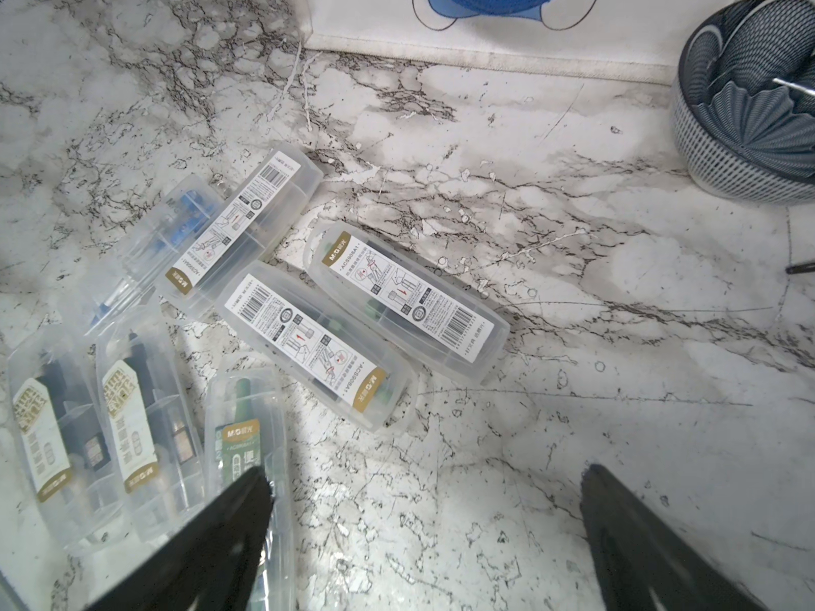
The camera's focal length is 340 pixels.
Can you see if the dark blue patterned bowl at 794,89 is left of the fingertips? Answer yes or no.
No

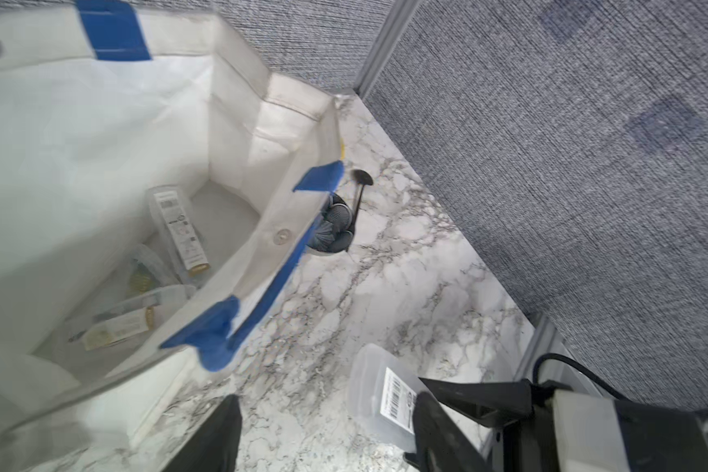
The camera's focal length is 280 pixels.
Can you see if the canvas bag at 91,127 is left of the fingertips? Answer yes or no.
Yes

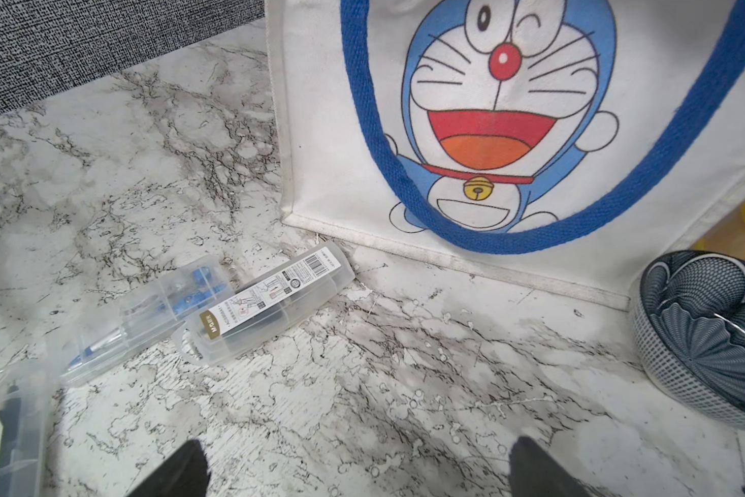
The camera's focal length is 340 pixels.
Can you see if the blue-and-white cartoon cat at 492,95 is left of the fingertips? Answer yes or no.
No

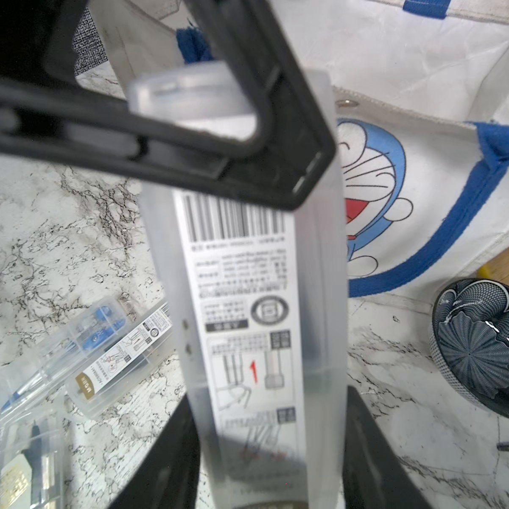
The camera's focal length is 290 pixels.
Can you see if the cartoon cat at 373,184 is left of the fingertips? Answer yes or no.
No

